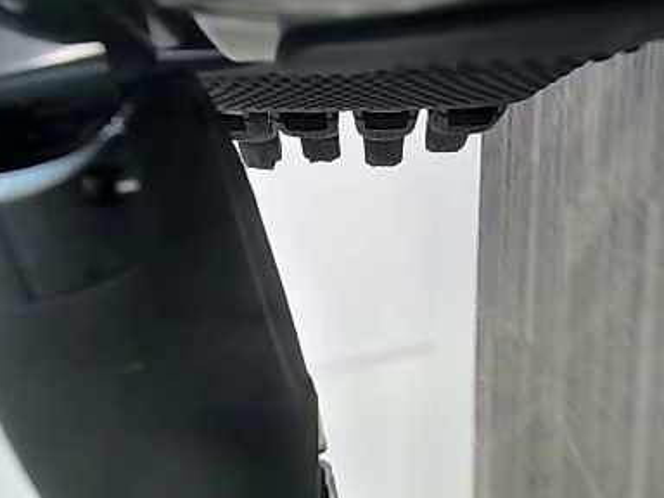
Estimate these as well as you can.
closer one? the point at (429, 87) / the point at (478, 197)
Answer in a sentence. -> Between the point at (429, 87) and the point at (478, 197), the one closer to the camera is the point at (429, 87).
